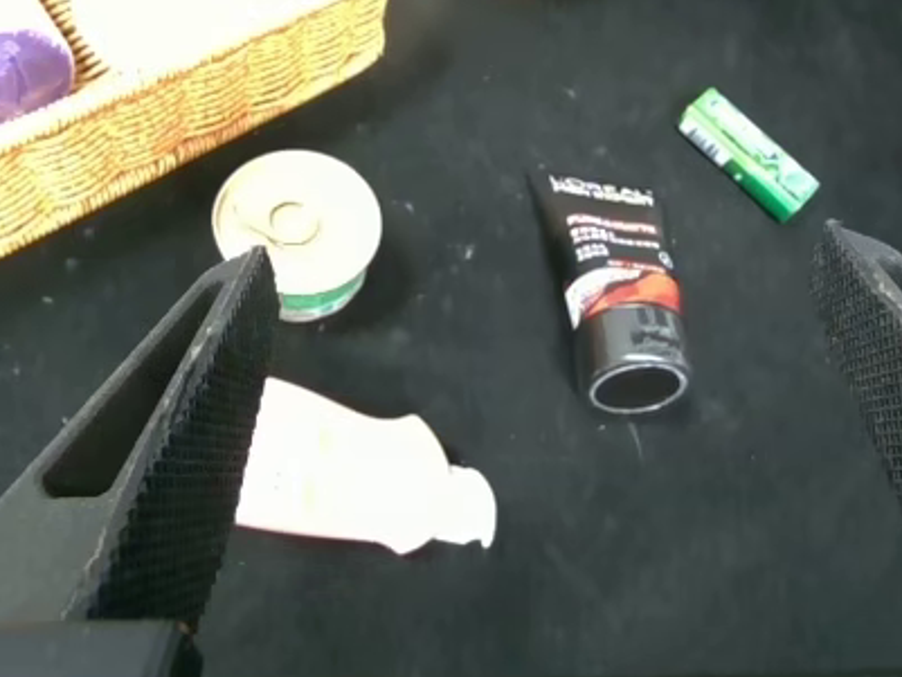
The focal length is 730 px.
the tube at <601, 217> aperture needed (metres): 0.047
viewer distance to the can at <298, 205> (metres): 0.294
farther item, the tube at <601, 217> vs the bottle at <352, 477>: tube
